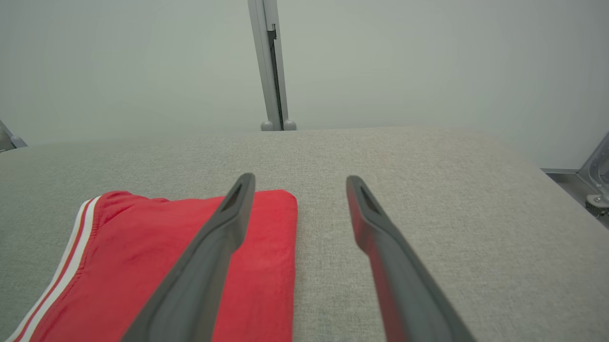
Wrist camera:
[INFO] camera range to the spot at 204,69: 631 millimeters
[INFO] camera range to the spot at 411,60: 586 millimeters
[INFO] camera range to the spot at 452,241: 223 millimeters
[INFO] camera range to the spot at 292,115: 704 millimeters
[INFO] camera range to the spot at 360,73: 615 millimeters
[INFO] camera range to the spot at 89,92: 688 millimeters
